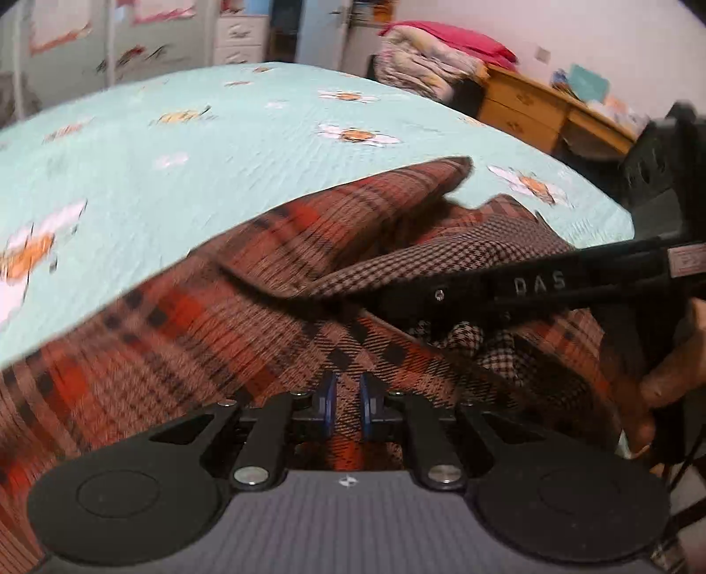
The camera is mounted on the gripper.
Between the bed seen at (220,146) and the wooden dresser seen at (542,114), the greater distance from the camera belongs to the wooden dresser.
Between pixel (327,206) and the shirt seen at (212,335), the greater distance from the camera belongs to pixel (327,206).
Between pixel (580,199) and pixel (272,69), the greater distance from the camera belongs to pixel (272,69).
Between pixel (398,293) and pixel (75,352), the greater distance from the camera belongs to pixel (398,293).
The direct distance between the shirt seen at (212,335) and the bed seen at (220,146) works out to 14.9 inches.
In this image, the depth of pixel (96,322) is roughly 5.7 inches.
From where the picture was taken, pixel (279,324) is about 6.2 inches away.
